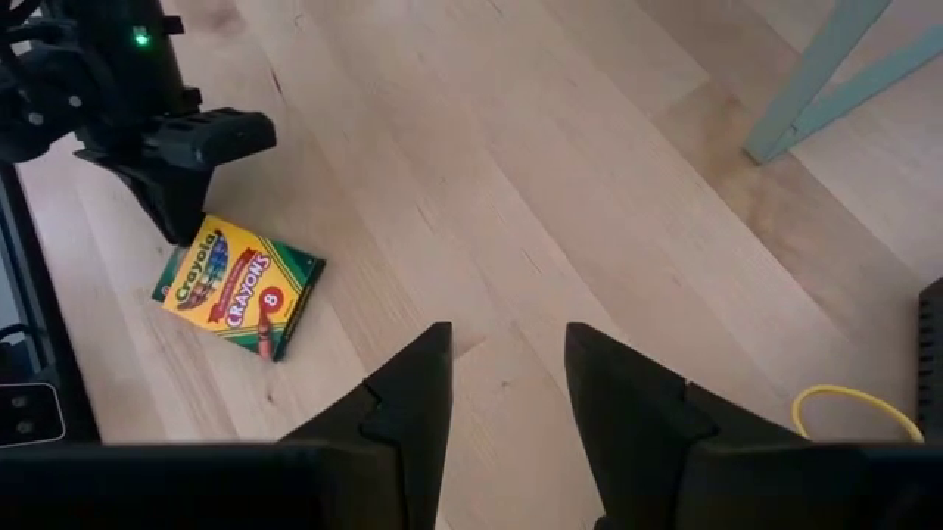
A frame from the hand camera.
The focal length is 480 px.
**Is the yellow crayon box small enough across to fit a 0.04 metres opening?
(A) No
(B) Yes**
A

